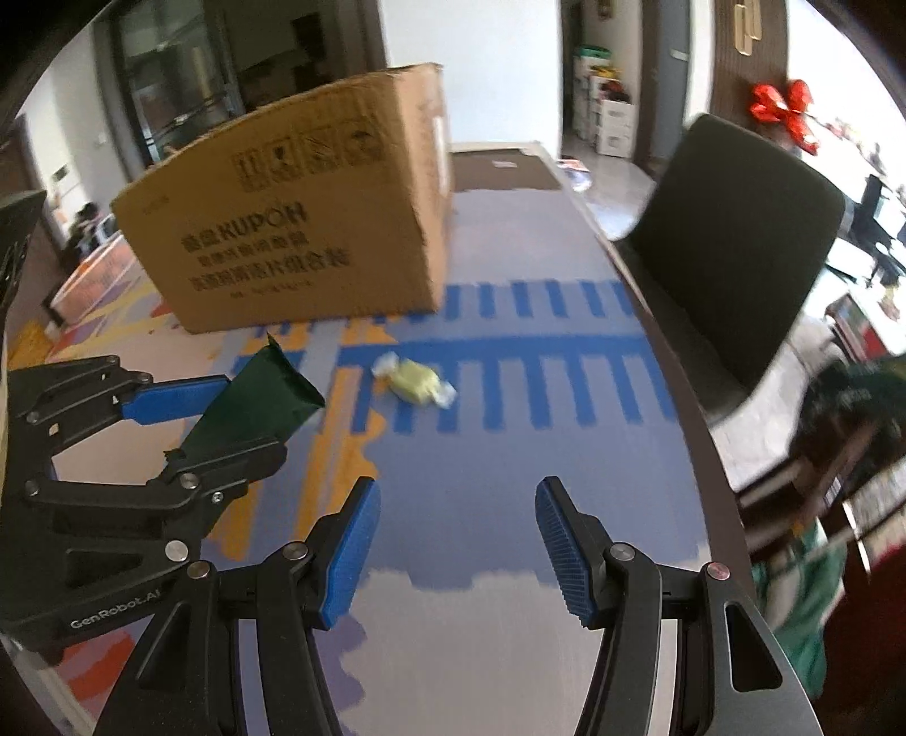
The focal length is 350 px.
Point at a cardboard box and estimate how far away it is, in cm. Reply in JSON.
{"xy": [295, 210], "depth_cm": 15.3}
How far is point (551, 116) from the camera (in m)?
0.962
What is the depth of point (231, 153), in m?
0.119
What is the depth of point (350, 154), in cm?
12.9
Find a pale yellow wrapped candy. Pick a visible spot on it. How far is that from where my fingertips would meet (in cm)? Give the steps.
Where the fingertips would meet: at (460, 486), depth ≈ 12.9 cm
Pale yellow wrapped candy: at (415, 381), depth ≈ 17.7 cm
Ahead = object depth - fingertip depth = 17.7 - 12.9 = 4.8 cm
Right of the fingertips ≈ -2.3 cm
Down from the fingertips ≈ -4.1 cm
Distance = √(ahead² + right² + down²) = √(4.8² + (-2.3)² + (-4.1)²) = 6.7 cm
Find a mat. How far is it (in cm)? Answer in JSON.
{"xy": [482, 482], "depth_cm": 15.4}
